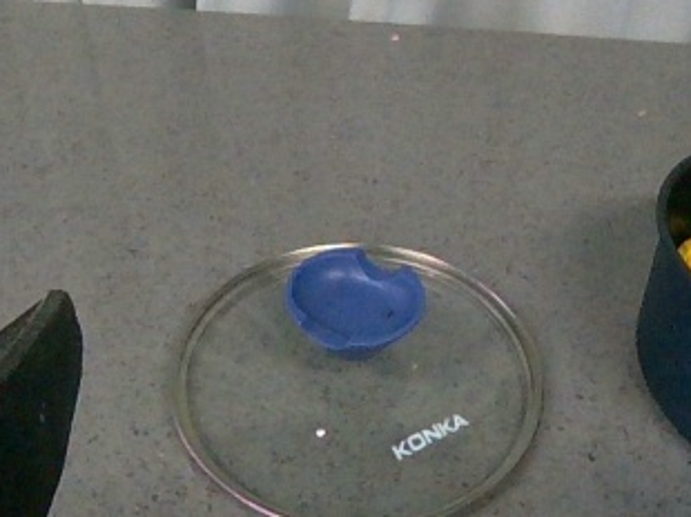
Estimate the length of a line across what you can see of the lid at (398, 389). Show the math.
True size ≈ 16.6 cm
Edge pixels: (174, 389), (542, 389)
Apparent size = 542 - 174 = 368 px
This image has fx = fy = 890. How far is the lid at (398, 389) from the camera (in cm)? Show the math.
Depth = focal length × true size / apparent size = 890 × 16.6 / 368 = 40.1 cm
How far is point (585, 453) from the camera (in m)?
0.378
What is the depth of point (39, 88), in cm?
64.3
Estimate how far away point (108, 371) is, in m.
0.411
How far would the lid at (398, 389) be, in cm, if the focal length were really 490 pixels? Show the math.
Depth = focal length × true size / apparent size = 490 × 16.6 / 368 = 22.1 cm
